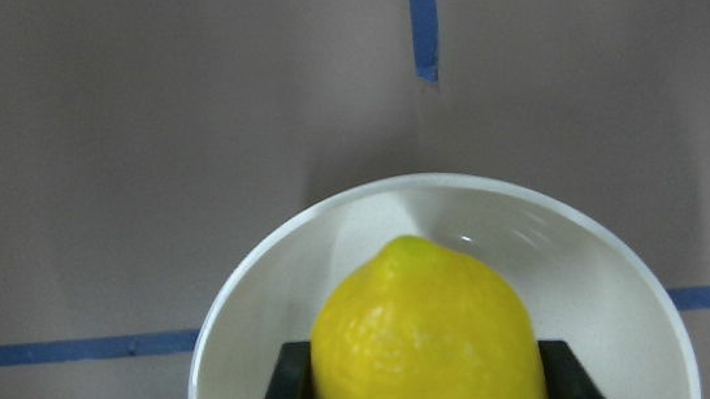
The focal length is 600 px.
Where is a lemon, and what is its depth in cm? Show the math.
Location: (429, 372)
Opposite edges: (312, 351), (537, 351)
Size in pixels = 537 - 312 = 225 px
Physical size ≈ 5.2 cm
Distance = focal length · physical size / size in pixels = 600 · 5.2 / 225 = 13.9 cm
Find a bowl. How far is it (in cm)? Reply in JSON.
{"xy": [591, 294], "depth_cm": 22.5}
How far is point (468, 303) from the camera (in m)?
0.14
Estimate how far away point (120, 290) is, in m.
0.26
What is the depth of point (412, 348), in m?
0.13
